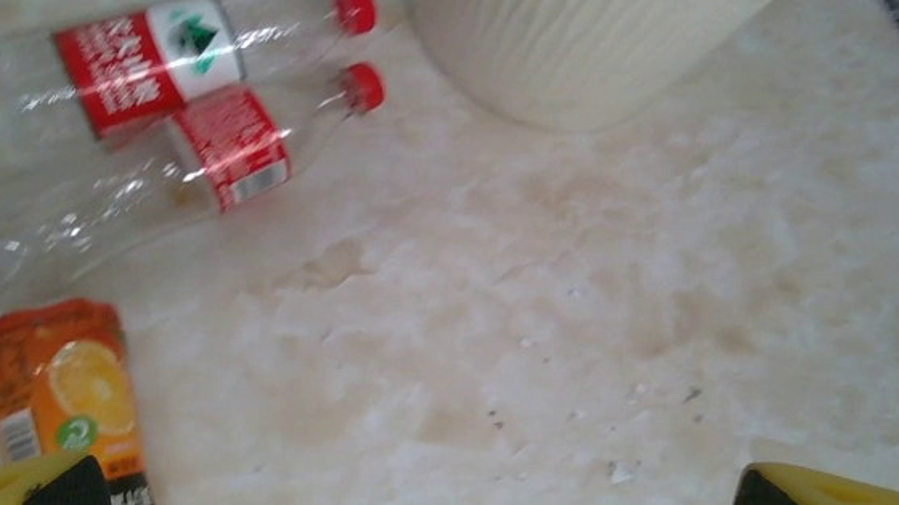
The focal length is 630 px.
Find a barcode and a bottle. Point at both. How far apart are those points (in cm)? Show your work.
Barcode: pixel (241, 189), depth ~ 34.8 cm
Bottle: pixel (37, 230), depth ~ 34.1 cm
Offset across the image ~ 11.2 cm
Depth offset = 34.8 - 34.1 = 0.7 cm
Total distance = sqrt(offset across the image**2 + depth offset**2) = sqrt(11.2**2 + 0.7**2) = 11.2 cm
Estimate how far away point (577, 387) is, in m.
0.398
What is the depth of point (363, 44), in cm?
45.0
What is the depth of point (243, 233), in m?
0.383
